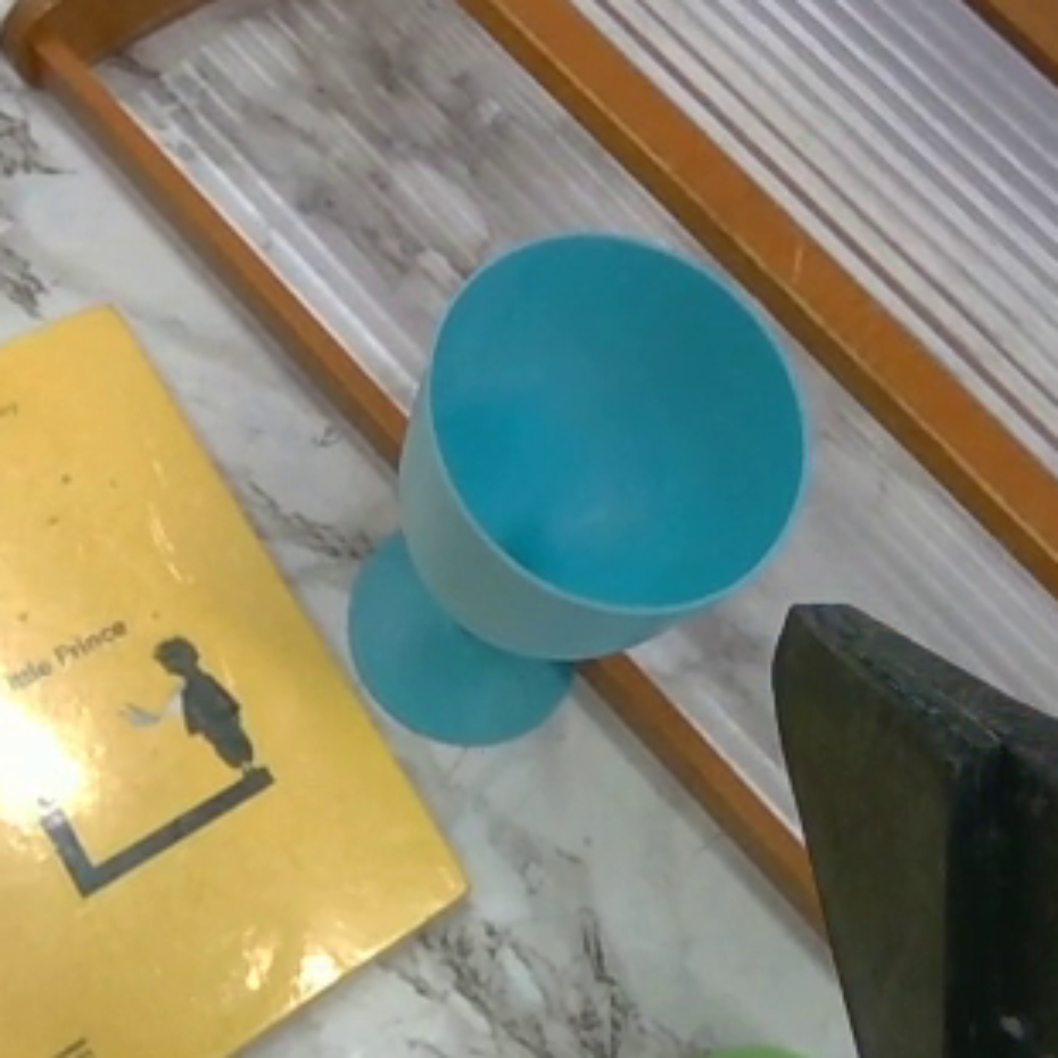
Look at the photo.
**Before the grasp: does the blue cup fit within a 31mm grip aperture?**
No

